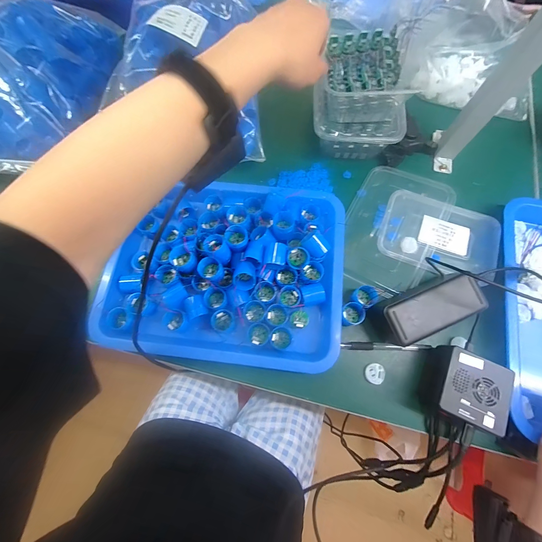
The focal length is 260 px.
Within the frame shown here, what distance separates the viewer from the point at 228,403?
0.55 meters

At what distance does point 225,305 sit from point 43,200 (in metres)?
0.23

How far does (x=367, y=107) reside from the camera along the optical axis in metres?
0.38

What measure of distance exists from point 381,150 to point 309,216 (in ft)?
0.56

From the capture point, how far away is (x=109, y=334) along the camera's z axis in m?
0.34

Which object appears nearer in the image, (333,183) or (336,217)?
(336,217)

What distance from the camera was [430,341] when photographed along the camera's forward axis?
35.2cm

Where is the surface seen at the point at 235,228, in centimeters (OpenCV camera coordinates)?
(-4.9, -5.9, 35.1)

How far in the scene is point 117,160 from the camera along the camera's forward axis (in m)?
0.17

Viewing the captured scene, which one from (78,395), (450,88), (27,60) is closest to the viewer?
(78,395)

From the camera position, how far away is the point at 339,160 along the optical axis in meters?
0.45

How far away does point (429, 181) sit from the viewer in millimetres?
408

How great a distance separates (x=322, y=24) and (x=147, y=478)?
0.56 metres

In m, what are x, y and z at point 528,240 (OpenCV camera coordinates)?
(0.391, -0.047, 0.388)

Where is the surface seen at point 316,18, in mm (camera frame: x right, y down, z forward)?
(41, -228, 231)

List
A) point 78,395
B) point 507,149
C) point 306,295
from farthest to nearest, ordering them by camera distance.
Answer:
point 507,149 > point 306,295 > point 78,395

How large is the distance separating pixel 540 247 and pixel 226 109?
1.594ft

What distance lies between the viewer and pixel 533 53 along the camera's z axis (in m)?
0.29

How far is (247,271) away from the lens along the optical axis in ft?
1.12

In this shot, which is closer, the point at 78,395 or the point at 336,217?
the point at 78,395

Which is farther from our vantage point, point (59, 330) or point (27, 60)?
point (27, 60)

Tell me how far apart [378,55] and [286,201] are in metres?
0.27

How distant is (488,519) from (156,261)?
20.40 inches
